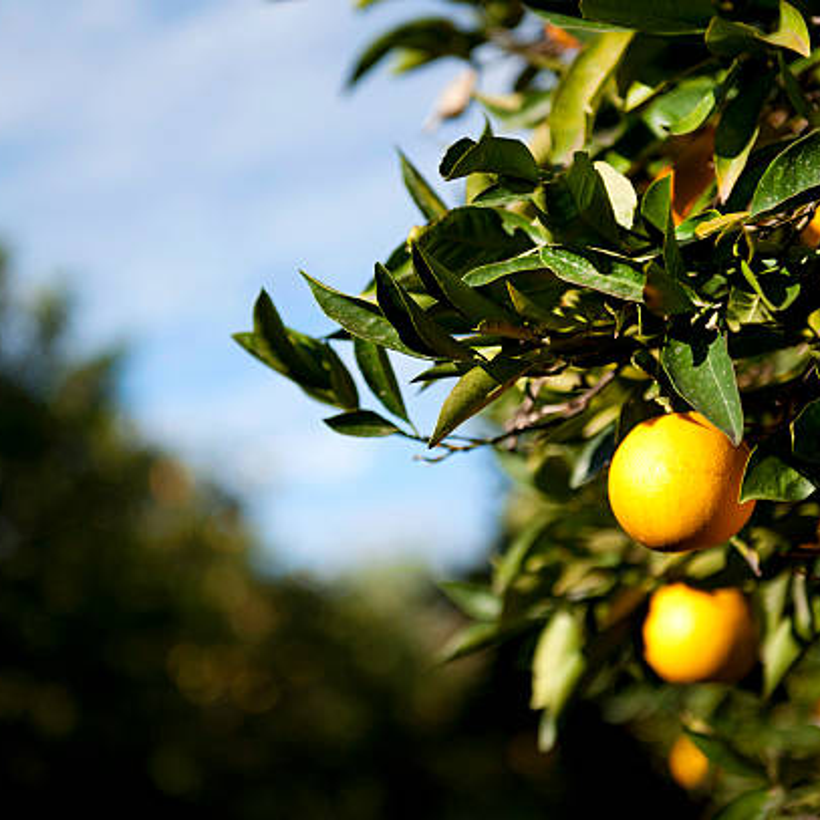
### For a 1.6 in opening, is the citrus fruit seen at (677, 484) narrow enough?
no

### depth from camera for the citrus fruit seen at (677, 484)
Approximately 63.1 cm.

